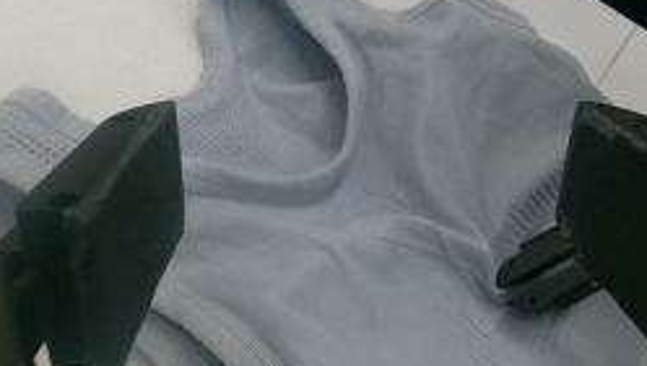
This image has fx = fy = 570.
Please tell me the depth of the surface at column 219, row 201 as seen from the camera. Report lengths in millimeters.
260mm

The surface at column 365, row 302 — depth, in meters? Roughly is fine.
0.25m

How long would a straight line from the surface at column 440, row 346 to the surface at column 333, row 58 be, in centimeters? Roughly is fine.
17cm

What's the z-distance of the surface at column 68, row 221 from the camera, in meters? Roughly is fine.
0.07m

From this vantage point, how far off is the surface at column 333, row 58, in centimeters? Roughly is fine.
32cm

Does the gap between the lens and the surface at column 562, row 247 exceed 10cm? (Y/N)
Y

